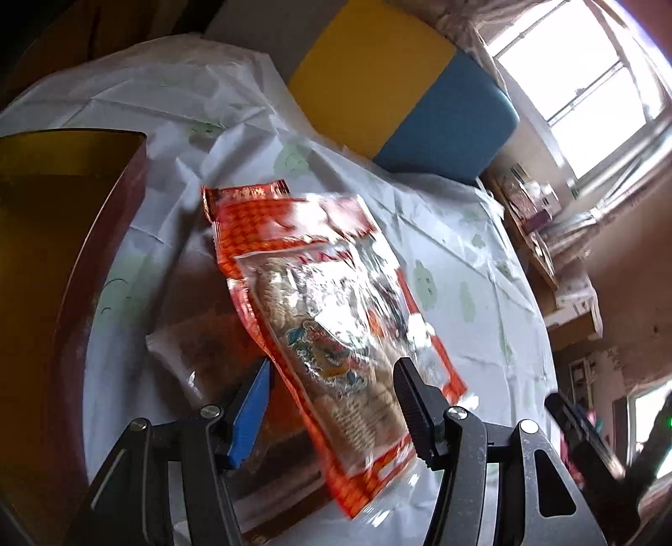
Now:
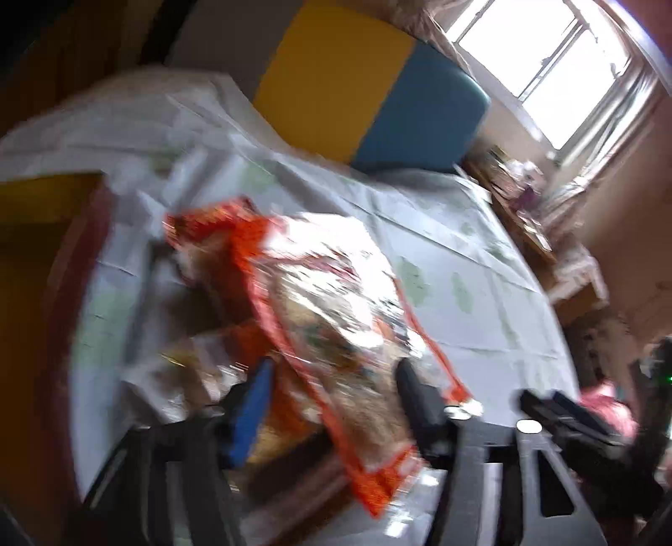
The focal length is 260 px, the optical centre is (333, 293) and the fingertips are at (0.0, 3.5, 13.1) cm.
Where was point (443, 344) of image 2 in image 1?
[445, 350]
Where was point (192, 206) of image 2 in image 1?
[227, 182]
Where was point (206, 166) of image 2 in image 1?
[242, 143]
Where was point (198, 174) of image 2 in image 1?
[234, 150]
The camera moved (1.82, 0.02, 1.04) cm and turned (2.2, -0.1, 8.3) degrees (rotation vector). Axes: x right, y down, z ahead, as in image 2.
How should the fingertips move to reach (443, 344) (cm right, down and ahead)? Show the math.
Match in image 1: (445, 350)
Lens distortion: too large to triangulate
Depth ~ 26.5 cm
Right of the camera ~ 12.2 cm
Down from the camera ~ 5.7 cm
Offset = (right, down, depth) - fingertips = (12.2, 5.7, 26.5) - (0.0, 3.5, 13.1) = (12.2, 2.2, 13.4) cm
Between the fingers? no
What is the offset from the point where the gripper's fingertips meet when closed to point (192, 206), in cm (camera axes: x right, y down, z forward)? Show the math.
Match in image 1: (227, 182)
Lens distortion: too large to triangulate
Depth ~ 19.7 cm
Right of the camera ~ -12.6 cm
Down from the camera ~ -7.8 cm
Offset = (right, down, depth) - fingertips = (-12.6, -7.8, 19.7) - (0.0, 3.5, 13.1) = (-12.6, -11.3, 6.6) cm
Between the fingers? no
